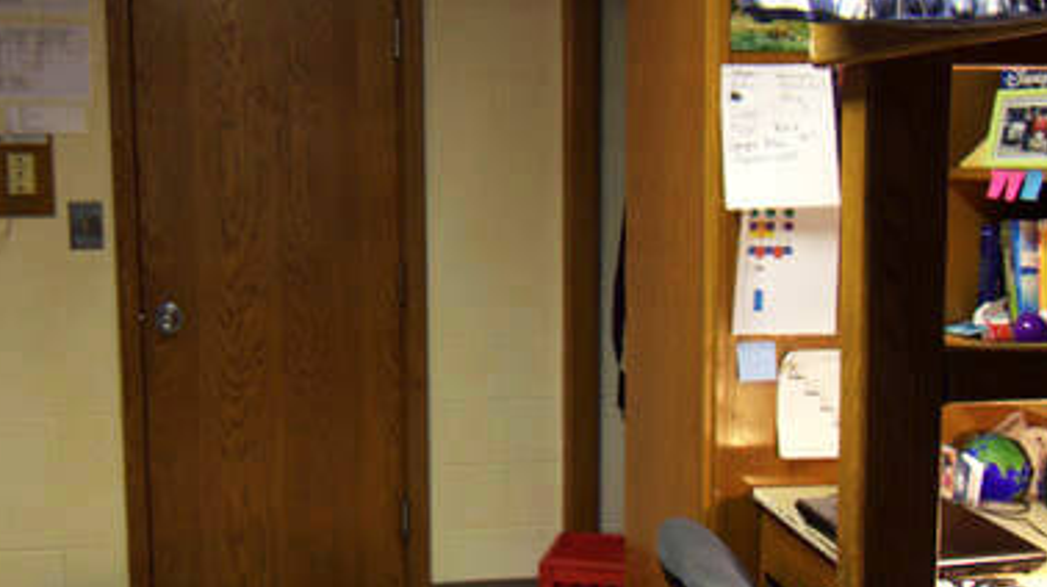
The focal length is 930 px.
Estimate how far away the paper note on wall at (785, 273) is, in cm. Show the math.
Edges: (784, 211), (784, 338)
True size ≈ 25.8 cm
Apparent size = 338 − 211 = 127 px
Distance = focal length × true size / apparent size = 930 × 25.8 / 127 = 188.9 cm
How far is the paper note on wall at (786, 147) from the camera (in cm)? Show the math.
Edges: (779, 63), (779, 210)
True size ≈ 29.2 cm
Apparent size = 210 − 63 = 147 px
Distance = focal length × true size / apparent size = 930 × 29.2 / 147 = 184.7 cm
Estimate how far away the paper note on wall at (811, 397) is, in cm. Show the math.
Edges: (807, 348), (807, 461)
True size ≈ 23.1 cm
Apparent size = 461 − 348 = 113 px
Distance = focal length × true size / apparent size = 930 × 23.1 / 113 = 190.1 cm
